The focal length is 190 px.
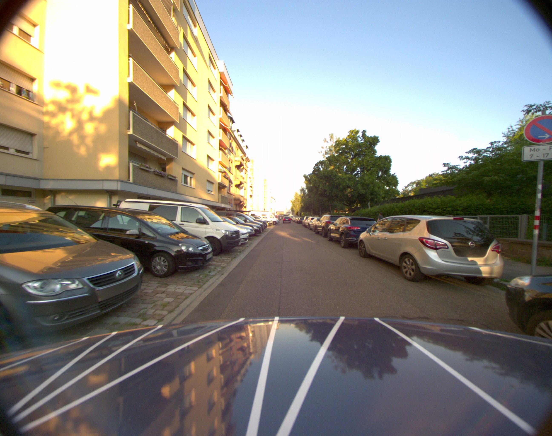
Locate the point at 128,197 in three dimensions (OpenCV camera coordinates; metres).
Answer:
(-8.21, -1.27, 10.70)

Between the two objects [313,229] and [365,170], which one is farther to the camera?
[365,170]

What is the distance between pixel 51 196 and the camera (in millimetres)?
9959

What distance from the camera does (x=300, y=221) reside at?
41229 mm

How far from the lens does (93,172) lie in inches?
389

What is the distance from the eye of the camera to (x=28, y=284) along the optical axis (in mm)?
2198

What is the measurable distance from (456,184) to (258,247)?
12914 millimetres

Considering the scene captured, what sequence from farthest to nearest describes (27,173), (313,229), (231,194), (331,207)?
1. (331,207)
2. (231,194)
3. (313,229)
4. (27,173)

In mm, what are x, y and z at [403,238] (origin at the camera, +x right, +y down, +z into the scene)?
(3207, 456, 4903)

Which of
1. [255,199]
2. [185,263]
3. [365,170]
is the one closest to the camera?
[185,263]

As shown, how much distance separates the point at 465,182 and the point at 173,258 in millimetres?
16077

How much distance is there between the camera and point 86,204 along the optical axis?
1007 centimetres

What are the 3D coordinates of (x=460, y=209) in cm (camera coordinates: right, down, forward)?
(923, -54, 974)

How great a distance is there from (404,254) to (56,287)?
6.18 metres

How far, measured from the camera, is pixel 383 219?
47.1 feet

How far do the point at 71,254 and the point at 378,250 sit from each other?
274 inches

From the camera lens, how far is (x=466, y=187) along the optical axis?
11.5 m

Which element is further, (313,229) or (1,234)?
(313,229)

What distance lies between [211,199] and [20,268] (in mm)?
20775

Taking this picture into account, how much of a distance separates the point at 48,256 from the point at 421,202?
50.5 ft

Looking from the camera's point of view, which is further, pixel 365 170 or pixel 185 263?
pixel 365 170

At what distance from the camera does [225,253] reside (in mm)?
8634

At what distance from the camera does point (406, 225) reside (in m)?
5.04
